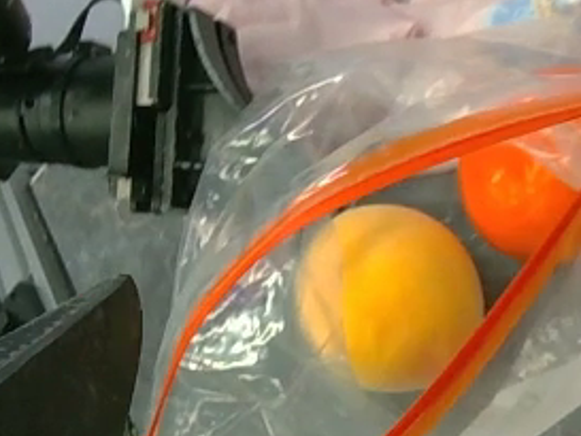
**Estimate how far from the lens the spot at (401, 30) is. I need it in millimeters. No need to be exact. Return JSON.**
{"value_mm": 442}

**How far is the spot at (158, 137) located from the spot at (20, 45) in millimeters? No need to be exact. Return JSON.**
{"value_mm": 83}

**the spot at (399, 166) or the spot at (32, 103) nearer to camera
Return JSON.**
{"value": "spot at (399, 166)"}

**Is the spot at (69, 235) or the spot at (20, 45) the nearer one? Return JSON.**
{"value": "spot at (20, 45)"}

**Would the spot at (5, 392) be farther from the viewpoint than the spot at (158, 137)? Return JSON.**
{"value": false}

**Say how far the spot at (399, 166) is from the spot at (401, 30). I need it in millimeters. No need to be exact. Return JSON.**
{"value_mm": 265}

